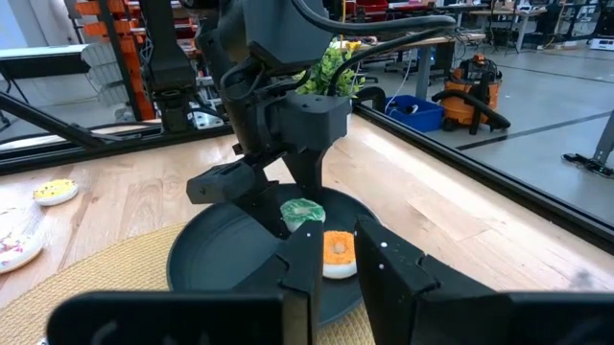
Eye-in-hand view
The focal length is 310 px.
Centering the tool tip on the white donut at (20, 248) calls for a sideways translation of 296 millimetres to the left.
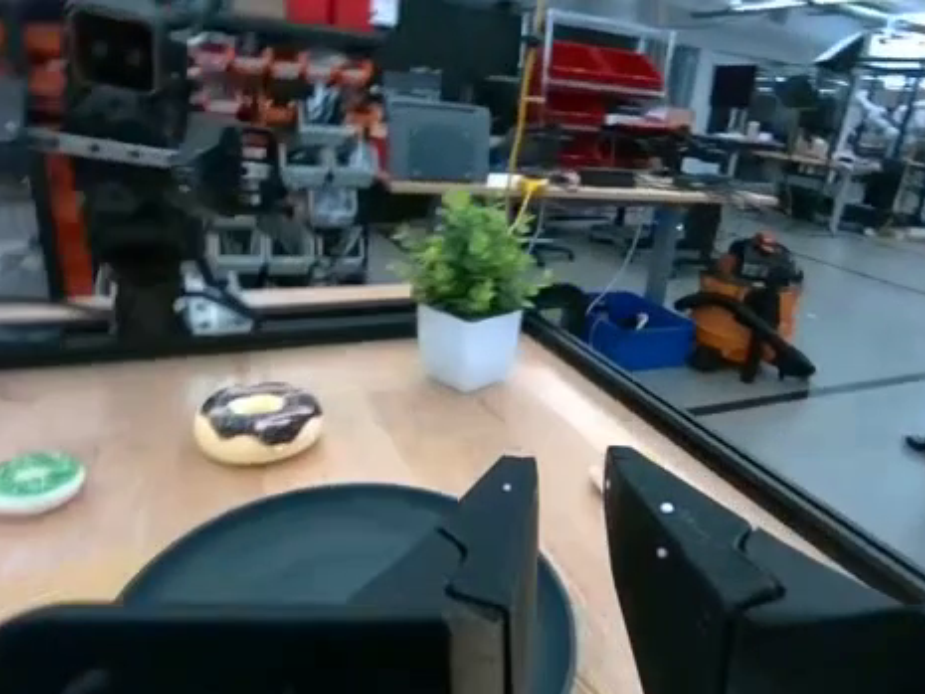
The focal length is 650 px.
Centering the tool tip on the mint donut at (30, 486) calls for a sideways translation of 273 millimetres to the left.
